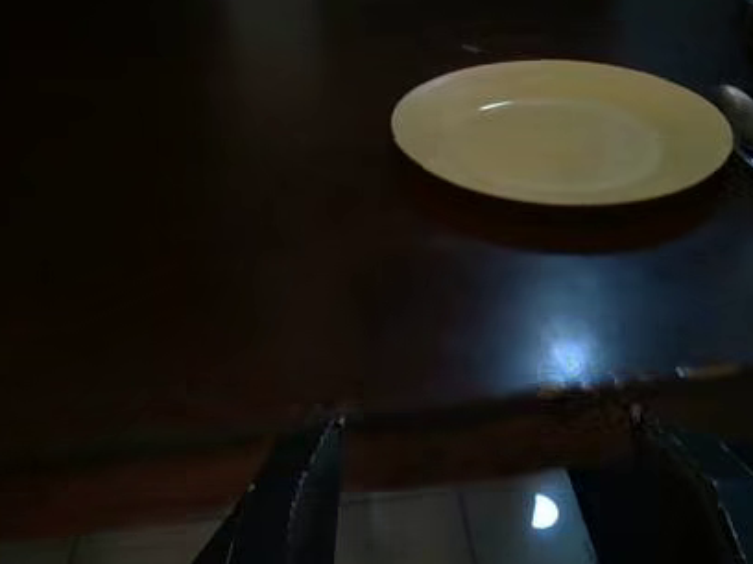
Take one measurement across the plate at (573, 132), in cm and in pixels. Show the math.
True size ≈ 18.9 cm
Edges: (394, 132), (729, 132)
Apparent size = 729 − 394 = 335 px
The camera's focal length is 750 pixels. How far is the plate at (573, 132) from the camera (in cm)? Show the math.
Distance from the camera = focal length × true size / apparent size = 750 × 18.9 / 335 = 42.3 cm
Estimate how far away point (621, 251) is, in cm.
36.1
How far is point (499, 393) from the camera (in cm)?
29.0
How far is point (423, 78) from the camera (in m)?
0.523
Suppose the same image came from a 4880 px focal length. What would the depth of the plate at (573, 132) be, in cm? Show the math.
Distance from the camera = focal length × true size / apparent size = 4880 × 18.9 / 335 = 275.3 cm
